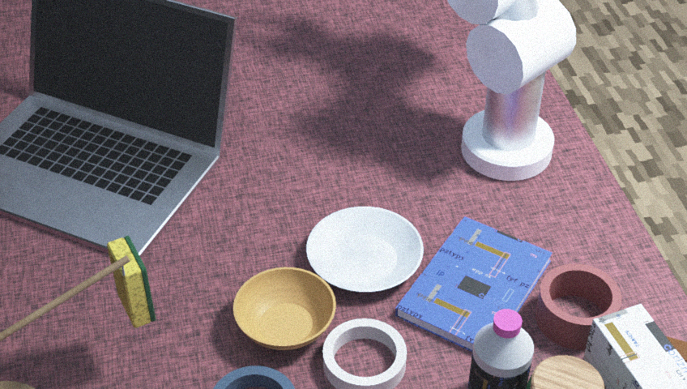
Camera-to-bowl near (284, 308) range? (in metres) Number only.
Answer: 1.35
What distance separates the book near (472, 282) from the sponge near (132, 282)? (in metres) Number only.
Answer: 0.44
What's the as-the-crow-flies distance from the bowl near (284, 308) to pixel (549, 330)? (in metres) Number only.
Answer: 0.33
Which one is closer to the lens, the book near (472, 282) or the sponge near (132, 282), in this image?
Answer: sponge
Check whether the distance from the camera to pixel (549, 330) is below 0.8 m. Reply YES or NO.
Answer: NO
